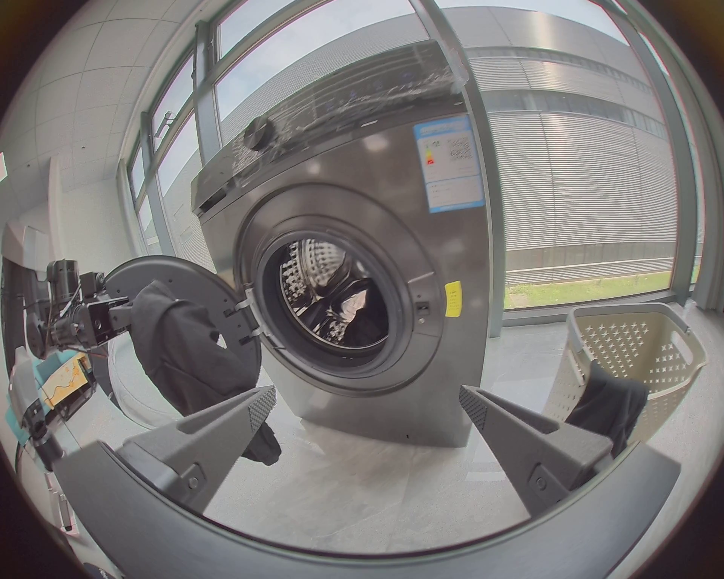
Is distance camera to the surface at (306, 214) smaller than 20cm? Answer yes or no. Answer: no
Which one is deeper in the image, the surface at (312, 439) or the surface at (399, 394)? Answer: surface at (312, 439)
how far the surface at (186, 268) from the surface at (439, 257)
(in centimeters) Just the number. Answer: 47.5
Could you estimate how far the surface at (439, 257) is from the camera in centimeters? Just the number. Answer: 24.5
